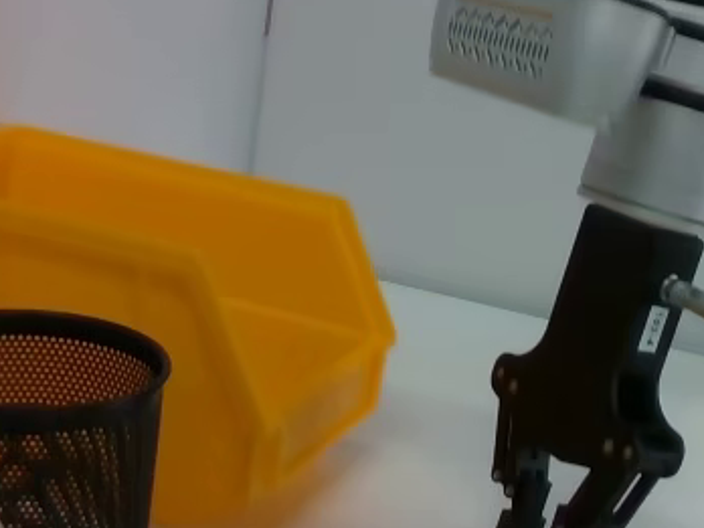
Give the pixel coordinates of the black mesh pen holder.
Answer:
(73, 470)

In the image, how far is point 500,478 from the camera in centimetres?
48.1

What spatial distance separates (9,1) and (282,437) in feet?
0.911

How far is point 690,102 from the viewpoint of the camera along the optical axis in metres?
0.408

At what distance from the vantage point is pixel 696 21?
407 mm

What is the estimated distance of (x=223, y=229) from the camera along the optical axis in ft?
1.930

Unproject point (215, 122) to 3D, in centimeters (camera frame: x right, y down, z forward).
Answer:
(-9.3, -9.7, 85.4)

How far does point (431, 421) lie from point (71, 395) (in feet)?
0.870

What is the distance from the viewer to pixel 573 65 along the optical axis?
37.9cm

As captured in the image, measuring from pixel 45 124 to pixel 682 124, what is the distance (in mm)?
376

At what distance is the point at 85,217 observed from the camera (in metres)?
0.614

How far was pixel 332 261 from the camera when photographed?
1.876 feet

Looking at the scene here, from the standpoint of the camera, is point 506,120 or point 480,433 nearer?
point 480,433

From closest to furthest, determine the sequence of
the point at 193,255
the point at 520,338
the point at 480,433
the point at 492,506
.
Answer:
the point at 193,255, the point at 492,506, the point at 480,433, the point at 520,338

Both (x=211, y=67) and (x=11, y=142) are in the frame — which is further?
(x=211, y=67)

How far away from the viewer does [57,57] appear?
2.176ft

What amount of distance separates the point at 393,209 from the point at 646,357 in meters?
0.470

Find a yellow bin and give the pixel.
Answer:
[114, 288]

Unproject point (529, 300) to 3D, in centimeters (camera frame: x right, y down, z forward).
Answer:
(12.6, 2.6, 87.2)
